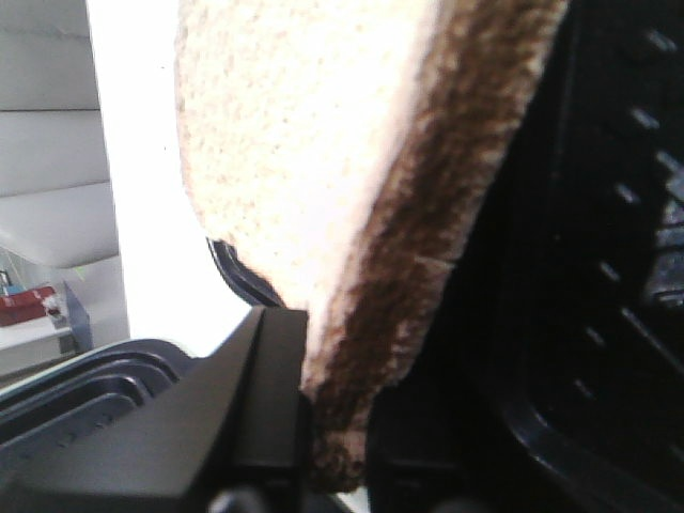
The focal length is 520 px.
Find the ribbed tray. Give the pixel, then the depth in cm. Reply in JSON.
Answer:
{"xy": [620, 268], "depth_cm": 9.0}

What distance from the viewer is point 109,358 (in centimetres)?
19.5

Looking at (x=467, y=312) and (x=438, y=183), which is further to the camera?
(x=467, y=312)

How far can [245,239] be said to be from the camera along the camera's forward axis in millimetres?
174

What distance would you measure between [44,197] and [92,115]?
158 mm

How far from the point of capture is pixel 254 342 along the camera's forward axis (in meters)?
0.10

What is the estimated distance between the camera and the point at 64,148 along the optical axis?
88.6 centimetres

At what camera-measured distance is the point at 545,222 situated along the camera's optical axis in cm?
9.8

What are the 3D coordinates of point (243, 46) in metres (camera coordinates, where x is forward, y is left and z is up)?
(0.157, 0.030, 0.056)

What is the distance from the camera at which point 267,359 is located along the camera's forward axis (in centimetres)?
9.6

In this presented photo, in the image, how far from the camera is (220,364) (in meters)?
0.09

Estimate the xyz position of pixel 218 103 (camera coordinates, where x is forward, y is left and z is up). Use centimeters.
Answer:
(18.0, 4.2, 4.4)

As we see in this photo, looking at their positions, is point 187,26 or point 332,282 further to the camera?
point 187,26

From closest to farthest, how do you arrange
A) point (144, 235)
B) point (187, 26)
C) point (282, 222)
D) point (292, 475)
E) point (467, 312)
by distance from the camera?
point (292, 475), point (467, 312), point (282, 222), point (187, 26), point (144, 235)

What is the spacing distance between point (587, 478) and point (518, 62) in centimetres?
7.9

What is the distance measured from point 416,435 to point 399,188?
0.120ft

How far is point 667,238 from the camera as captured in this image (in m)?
0.08

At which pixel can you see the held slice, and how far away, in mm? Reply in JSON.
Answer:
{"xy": [322, 160], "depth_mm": 125}

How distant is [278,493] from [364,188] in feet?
0.16
